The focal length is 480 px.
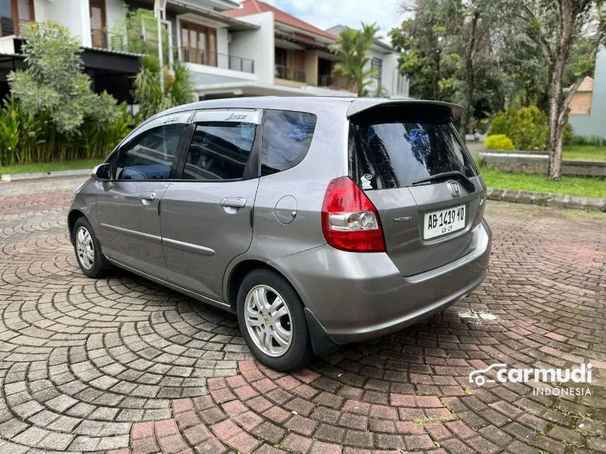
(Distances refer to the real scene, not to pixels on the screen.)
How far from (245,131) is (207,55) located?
26.3 m

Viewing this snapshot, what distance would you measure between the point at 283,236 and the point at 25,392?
5.60 ft

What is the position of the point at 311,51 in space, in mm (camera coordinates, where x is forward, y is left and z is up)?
(36062, -665, 13252)

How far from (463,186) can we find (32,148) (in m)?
15.5

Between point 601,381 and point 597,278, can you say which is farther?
point 597,278

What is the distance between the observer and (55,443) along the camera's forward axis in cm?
227

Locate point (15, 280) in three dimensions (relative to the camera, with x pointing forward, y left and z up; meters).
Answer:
(4.68, 2.82, -0.53)

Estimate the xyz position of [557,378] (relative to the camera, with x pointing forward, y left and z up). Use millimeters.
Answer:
(2863, -1528, -908)

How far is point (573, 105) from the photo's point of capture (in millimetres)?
31844

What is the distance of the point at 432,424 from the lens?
241 cm

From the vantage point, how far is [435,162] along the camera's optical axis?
3012mm

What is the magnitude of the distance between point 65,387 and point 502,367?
2.62m

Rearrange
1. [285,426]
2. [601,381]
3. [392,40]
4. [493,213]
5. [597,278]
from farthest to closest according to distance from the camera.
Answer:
[392,40] > [493,213] > [597,278] > [601,381] > [285,426]

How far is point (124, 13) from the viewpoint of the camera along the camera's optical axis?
21547 millimetres

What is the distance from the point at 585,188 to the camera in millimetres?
9984

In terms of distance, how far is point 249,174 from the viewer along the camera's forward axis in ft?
9.82

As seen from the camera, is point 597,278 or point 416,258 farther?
point 597,278

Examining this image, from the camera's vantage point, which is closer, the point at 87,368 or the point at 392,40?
the point at 87,368

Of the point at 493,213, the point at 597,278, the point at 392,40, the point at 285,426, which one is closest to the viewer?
the point at 285,426

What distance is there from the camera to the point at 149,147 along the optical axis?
154 inches

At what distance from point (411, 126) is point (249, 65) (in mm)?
28282

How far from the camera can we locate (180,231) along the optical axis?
3379 millimetres

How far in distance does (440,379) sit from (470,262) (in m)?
0.78
